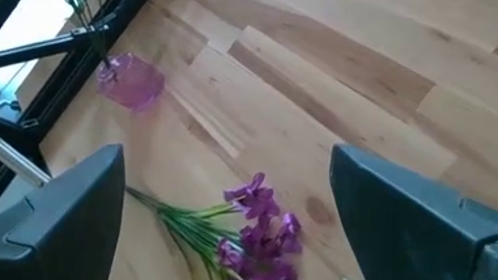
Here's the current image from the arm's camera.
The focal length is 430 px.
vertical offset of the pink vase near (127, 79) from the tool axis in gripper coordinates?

0.12 meters down

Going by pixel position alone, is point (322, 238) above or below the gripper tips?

below

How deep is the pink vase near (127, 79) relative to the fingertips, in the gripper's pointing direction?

0.42 meters

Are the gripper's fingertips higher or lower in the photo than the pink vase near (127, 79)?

lower

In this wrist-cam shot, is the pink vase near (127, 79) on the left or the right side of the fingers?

left

